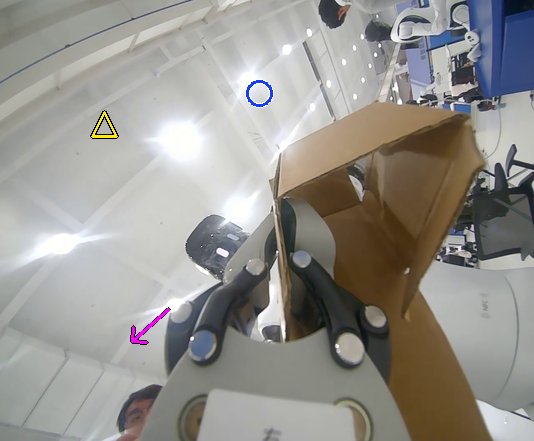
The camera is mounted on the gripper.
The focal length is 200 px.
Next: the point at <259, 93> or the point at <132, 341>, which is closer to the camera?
The point at <132, 341>.
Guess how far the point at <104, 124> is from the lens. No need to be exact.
3.2 m.
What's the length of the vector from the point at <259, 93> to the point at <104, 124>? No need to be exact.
3.3 m.
